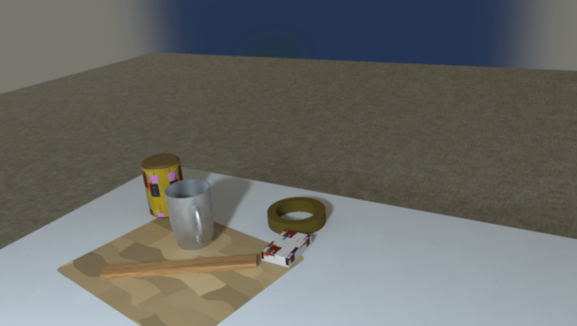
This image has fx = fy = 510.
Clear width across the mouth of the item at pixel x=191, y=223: 7.3 centimetres
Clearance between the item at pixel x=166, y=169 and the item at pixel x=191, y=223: 7.0 centimetres
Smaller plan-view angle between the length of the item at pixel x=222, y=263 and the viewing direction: 90°
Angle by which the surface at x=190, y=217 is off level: 88°
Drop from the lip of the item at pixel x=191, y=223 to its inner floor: 9.7 centimetres
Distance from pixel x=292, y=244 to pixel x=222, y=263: 11.9 centimetres
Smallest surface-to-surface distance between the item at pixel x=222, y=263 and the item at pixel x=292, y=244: 0.8 centimetres
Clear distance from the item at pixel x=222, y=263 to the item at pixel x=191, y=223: 2.6 centimetres
